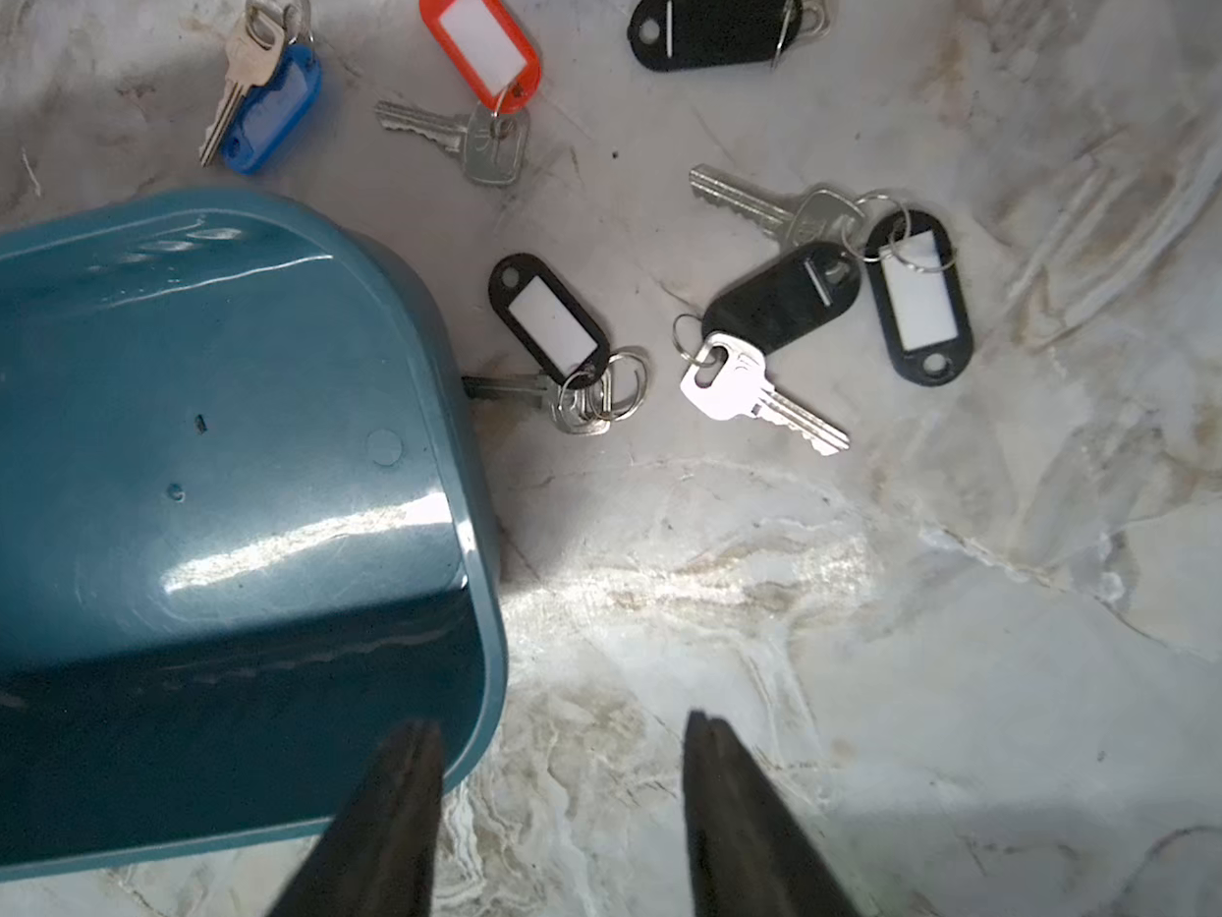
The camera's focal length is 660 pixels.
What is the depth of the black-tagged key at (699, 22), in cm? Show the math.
Physical span ≈ 4.9 cm
Opposite edges: (628, 29), (802, 13)
Span in pixels = sqrt((802 - 628)^2 + (29 - 13)^2) = 175 px
Depth = focal length * physical span / span in pixels = 660 * 4.9 / 175 = 18.5 cm
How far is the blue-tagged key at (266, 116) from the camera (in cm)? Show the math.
Physical span ≈ 4.7 cm
Opposite edges: (228, 164), (315, 57)
Span in pixels = sqrt((315 - 228)^2 + (164 - 57)^2) = 138 px
Depth = focal length * physical span / span in pixels = 660 * 4.7 / 138 = 22.5 cm
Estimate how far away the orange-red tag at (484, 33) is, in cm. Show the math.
Physical span ≈ 2.2 cm
Opposite edges: (450, 58), (510, 15)
Span in pixels = sqrt((510 - 450)^2 + (58 - 15)^2) = 74 px
Depth = focal length * physical span / span in pixels = 660 * 2.2 / 74 = 19.6 cm
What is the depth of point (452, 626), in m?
0.233
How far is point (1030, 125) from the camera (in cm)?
18.0
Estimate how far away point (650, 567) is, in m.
0.223
